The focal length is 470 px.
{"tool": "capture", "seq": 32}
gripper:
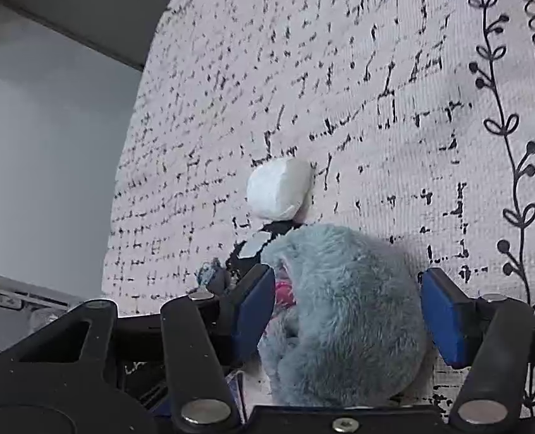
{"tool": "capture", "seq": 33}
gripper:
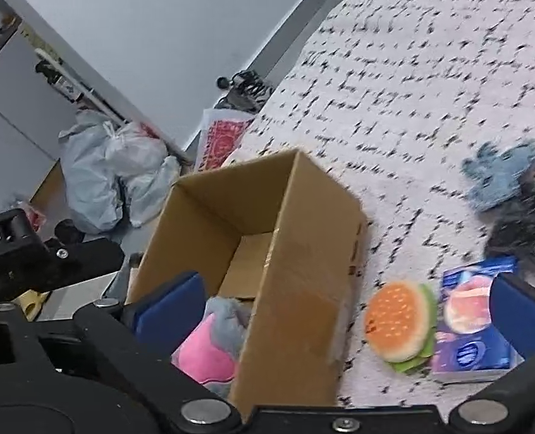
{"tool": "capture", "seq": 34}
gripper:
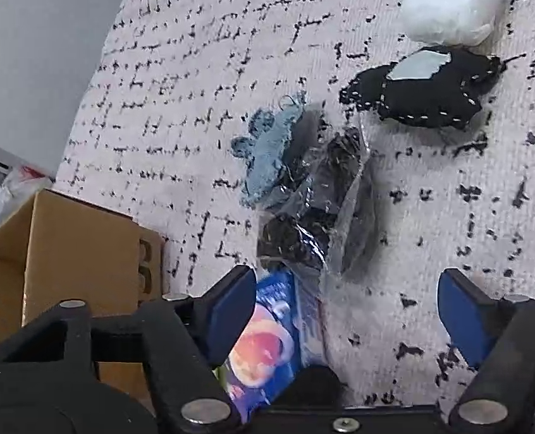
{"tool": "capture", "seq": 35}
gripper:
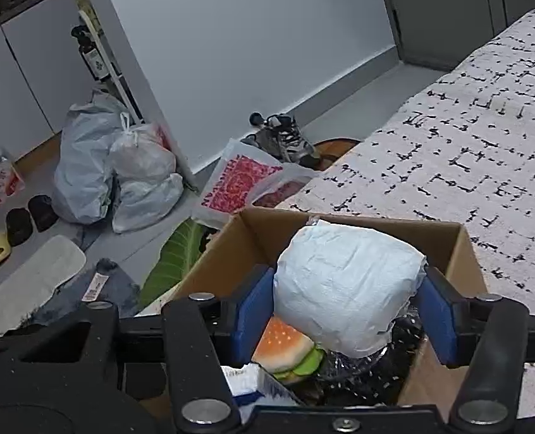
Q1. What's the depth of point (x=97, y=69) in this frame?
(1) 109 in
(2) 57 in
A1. (2)

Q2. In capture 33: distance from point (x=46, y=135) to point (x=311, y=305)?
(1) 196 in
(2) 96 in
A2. (2)

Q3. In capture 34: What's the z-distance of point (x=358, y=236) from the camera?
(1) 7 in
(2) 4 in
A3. (1)

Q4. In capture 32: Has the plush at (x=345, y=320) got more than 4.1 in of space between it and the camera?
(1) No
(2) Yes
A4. (2)

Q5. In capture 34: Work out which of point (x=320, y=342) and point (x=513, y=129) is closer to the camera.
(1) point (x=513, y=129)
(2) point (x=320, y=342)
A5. (1)

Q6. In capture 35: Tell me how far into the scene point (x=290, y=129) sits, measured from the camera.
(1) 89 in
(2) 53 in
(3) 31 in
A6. (2)

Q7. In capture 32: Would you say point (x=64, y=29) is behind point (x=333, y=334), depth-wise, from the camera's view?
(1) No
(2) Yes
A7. (2)

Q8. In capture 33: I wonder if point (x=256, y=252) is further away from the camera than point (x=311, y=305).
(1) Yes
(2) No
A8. (1)

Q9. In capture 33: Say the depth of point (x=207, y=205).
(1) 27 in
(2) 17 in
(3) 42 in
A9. (2)

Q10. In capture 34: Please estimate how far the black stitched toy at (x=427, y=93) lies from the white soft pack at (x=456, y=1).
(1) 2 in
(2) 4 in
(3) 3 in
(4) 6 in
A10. (1)

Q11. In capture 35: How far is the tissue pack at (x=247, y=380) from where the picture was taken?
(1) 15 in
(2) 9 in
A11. (2)

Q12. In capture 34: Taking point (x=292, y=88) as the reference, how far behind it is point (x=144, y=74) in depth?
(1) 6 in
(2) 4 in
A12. (1)

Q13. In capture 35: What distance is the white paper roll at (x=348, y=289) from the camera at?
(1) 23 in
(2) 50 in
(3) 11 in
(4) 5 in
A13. (4)

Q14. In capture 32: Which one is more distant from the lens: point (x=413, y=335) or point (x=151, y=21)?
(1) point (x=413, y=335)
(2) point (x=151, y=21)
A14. (2)

